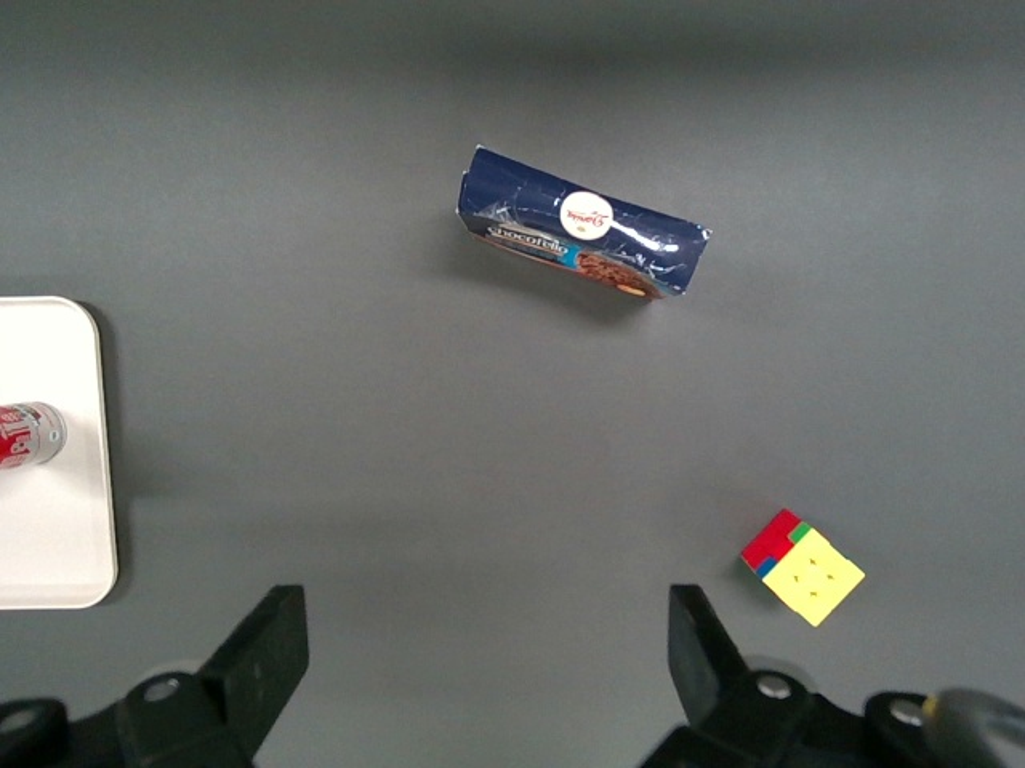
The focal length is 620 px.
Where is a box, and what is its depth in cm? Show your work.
Location: (529, 212)
Opposite edges: (462, 187), (694, 270)
Span in the image = √((694 − 462)² + (270 − 187)²) = 246 px
Real span ≈ 15.2 cm
Distance = focal length × real span / span in the image = 620 × 15.2 / 246 = 38.3 cm
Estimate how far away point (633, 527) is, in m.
0.52
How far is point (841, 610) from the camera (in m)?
0.52
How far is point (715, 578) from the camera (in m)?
0.52
